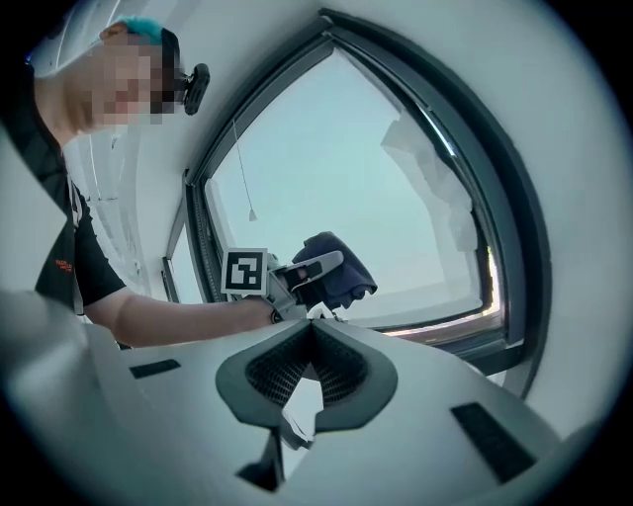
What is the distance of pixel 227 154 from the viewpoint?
1.749 feet

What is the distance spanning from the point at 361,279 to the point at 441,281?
18.6 centimetres

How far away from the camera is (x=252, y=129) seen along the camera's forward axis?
17.51 inches

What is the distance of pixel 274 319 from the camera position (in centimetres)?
21.2

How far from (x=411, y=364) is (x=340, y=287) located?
20.0 cm

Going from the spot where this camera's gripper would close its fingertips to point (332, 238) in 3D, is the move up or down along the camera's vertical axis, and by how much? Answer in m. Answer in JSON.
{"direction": "up", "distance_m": 0.074}

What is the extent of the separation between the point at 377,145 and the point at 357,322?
1.429ft

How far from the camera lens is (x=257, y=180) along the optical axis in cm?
47.9

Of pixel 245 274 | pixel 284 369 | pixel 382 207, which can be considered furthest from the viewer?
pixel 382 207

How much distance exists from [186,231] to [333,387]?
813 mm

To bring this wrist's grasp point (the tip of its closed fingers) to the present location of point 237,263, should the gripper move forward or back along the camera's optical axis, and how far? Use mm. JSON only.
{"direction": "forward", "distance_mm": 87}

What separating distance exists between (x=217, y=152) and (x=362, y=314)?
0.80 m

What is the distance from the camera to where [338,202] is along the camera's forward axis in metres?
0.36

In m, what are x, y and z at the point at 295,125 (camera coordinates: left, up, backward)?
(0.064, 0.375, -0.367)

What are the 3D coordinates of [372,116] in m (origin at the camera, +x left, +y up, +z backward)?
(-0.130, 0.315, -0.267)

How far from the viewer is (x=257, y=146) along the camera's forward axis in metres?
0.45

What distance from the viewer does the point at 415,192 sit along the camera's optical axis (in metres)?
0.26

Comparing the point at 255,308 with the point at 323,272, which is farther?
the point at 323,272

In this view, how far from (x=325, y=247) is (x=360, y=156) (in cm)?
23.5

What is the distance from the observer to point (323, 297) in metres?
0.26

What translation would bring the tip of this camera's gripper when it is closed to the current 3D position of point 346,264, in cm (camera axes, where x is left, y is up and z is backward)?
(-5.9, 2.9, -15.1)

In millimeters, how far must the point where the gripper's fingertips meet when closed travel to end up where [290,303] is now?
107

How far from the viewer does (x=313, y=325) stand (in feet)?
0.32

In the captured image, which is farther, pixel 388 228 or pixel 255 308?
pixel 388 228

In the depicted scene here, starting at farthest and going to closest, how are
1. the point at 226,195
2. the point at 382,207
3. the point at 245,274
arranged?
the point at 226,195
the point at 382,207
the point at 245,274

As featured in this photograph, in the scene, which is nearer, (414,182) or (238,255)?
(238,255)

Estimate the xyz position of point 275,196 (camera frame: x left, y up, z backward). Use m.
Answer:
(0.132, 0.174, -0.454)
